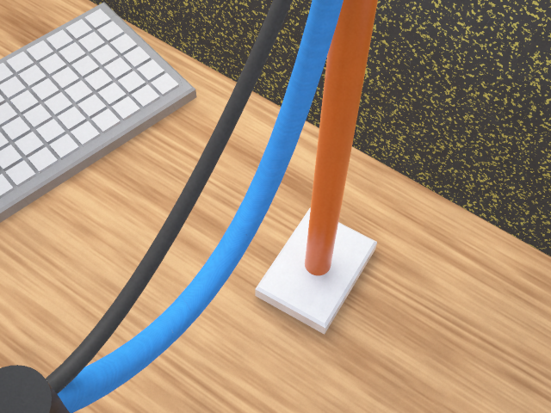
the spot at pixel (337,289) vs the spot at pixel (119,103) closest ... The spot at pixel (337,289).
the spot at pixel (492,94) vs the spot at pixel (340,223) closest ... The spot at pixel (340,223).
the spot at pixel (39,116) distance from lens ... 58.3cm.
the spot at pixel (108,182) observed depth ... 57.2cm.
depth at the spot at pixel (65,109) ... 58.9cm.
